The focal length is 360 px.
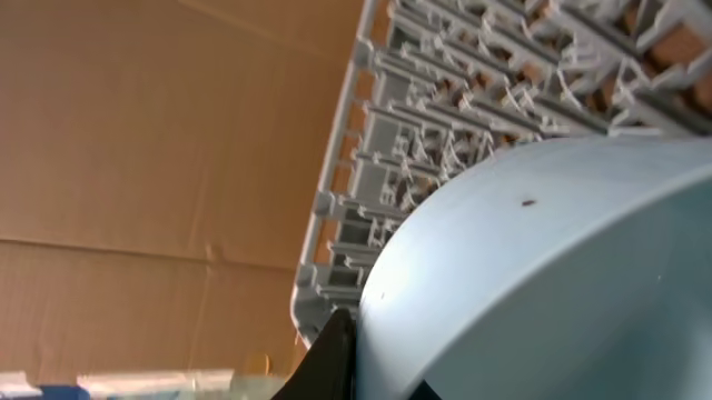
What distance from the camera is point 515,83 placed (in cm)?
31.7

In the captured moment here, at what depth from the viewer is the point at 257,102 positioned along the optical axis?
57.8 centimetres

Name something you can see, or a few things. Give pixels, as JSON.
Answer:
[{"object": "light blue bowl", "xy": [534, 277]}]

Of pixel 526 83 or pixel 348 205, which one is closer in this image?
pixel 526 83

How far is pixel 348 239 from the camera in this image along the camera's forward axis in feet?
1.517

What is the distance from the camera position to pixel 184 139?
54.2 cm

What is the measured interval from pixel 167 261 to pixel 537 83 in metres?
0.554

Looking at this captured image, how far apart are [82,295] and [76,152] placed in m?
0.207

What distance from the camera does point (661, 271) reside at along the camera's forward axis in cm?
10.8

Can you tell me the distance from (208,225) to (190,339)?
19.9 centimetres

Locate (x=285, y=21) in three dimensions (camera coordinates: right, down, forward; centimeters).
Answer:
(-11.7, -28.5, 57.3)

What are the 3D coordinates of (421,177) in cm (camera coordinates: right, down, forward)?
(6.8, -2.5, 39.4)

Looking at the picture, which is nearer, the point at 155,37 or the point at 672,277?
the point at 672,277

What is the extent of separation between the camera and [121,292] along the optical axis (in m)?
0.543

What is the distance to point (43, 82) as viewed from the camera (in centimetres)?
46.1

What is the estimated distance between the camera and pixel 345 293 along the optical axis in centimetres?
44.1

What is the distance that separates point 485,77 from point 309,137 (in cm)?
33.8

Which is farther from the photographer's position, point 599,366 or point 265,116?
point 265,116
